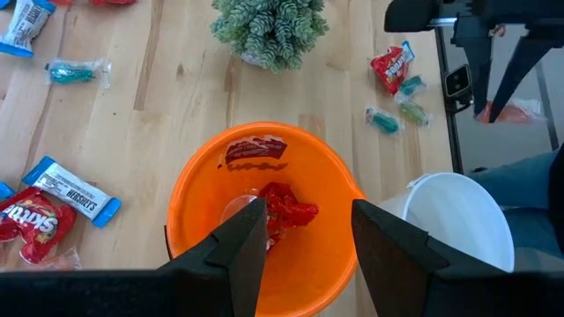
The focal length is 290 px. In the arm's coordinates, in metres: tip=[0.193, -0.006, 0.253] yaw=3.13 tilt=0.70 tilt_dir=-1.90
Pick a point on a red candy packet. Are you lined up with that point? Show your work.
Red candy packet: pixel (38, 220)
Where the gripper would land if lowered vertically: (239, 239)
Offset right in the image ≈ -0.202 m
Offset up in the image ≈ 0.015 m
Image right, in the arm's axes = (cos(yaw), sin(yaw)) = (cos(3.13), sin(3.13)) = (-1.000, 0.012)
Image up, in the arm's axes = (-sin(yaw), cos(yaw)) = (-0.012, -1.000)
Move = offset right · image right + offset up · image up = -0.202 · (-1.000, 0.012) + 0.015 · (-0.012, -1.000) = (0.202, -0.017) m
Target = tip + move = (0.193, -0.006) + (0.202, -0.017) = (0.395, -0.023) m
Length of the move = √(0.202² + (-0.017)²) = 0.203 m
Lined up (within 0.02 m)? 0.203 ≥ 0.02, so no
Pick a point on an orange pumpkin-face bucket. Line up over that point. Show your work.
Orange pumpkin-face bucket: pixel (261, 153)
Where the gripper would land if lowered vertically: (239, 239)
Offset right in the image ≈ 0.009 m
Offset up in the image ≈ 0.082 m
Image right, in the arm's axes = (cos(yaw), sin(yaw)) = (cos(3.13), sin(3.13)) = (-1.000, 0.012)
Image up, in the arm's axes = (-sin(yaw), cos(yaw)) = (-0.012, -1.000)
Move = offset right · image right + offset up · image up = 0.009 · (-1.000, 0.012) + 0.082 · (-0.012, -1.000) = (-0.010, -0.082) m
Target = tip + move = (0.193, -0.006) + (-0.010, -0.082) = (0.183, -0.088) m
Length of the move = √((-0.010)² + (-0.082)²) = 0.083 m
Lined up before moving (within 0.02 m)? 0.083 ≥ 0.02, so no
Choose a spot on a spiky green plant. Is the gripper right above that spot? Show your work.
Spiky green plant: pixel (270, 29)
Where the gripper would land if lowered vertically: (239, 239)
Offset right in the image ≈ 0.012 m
Offset up in the image ≈ 0.225 m
Image right, in the arm's axes = (cos(yaw), sin(yaw)) = (cos(3.13), sin(3.13)) = (-1.000, 0.012)
Image up, in the arm's axes = (-sin(yaw), cos(yaw)) = (-0.012, -1.000)
Move = offset right · image right + offset up · image up = 0.012 · (-1.000, 0.012) + 0.225 · (-0.012, -1.000) = (-0.015, -0.225) m
Target = tip + move = (0.193, -0.006) + (-0.015, -0.225) = (0.178, -0.231) m
Length of the move = √((-0.015)² + (-0.225)²) = 0.225 m
Lined up (within 0.02 m)? 0.225 ≥ 0.02, so no
